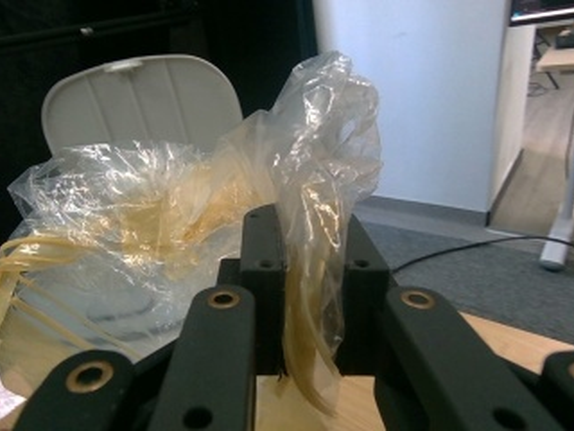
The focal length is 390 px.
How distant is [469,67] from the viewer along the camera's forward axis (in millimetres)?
1494

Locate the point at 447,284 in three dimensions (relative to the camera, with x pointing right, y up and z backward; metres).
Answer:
(0.584, -0.253, -1.461)

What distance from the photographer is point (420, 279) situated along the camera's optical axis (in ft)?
4.95

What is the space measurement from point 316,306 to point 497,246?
1732 mm

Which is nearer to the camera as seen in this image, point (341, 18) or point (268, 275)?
point (268, 275)

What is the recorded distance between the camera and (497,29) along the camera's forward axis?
139.4cm

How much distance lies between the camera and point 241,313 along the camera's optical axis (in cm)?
6.8

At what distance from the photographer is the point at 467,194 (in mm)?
1739

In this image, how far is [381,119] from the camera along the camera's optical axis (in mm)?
1764

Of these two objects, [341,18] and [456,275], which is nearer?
[456,275]

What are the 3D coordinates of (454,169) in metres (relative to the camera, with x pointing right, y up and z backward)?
(0.714, 0.196, -1.712)

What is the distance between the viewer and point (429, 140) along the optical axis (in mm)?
1703

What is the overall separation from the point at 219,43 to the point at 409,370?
153.1 centimetres

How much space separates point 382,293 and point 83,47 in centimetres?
129.8

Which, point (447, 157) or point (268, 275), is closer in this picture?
point (268, 275)

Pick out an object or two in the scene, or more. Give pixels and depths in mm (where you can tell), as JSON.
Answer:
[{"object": "plastic bag", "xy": [180, 216]}, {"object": "lid", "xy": [142, 99], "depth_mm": 317}]

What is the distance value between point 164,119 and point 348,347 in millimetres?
290

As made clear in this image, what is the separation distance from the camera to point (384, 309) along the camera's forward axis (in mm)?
74
